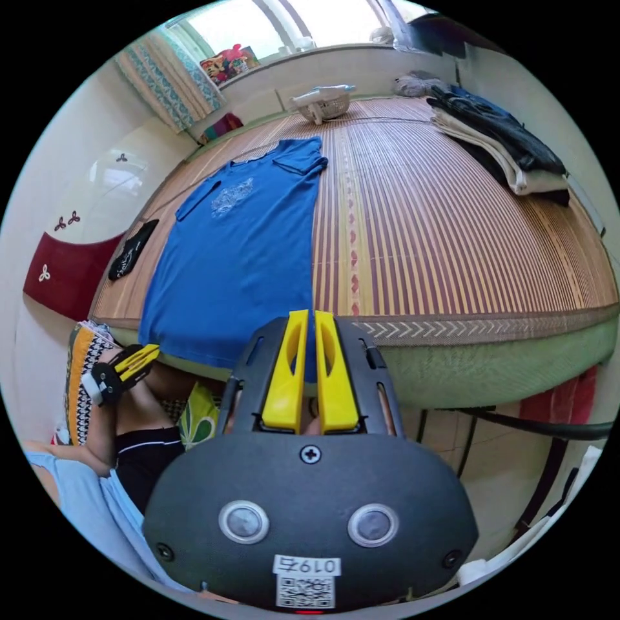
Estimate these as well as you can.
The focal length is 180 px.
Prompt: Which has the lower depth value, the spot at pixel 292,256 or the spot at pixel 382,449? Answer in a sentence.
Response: Measured from the camera, the closer of the spot at pixel 292,256 and the spot at pixel 382,449 is the spot at pixel 382,449.

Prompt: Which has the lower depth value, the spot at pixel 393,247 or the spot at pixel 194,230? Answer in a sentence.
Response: Measured from the camera, the closer of the spot at pixel 393,247 and the spot at pixel 194,230 is the spot at pixel 393,247.

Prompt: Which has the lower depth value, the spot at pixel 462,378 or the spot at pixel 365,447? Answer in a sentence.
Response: Measured from the camera, the closer of the spot at pixel 462,378 and the spot at pixel 365,447 is the spot at pixel 365,447.

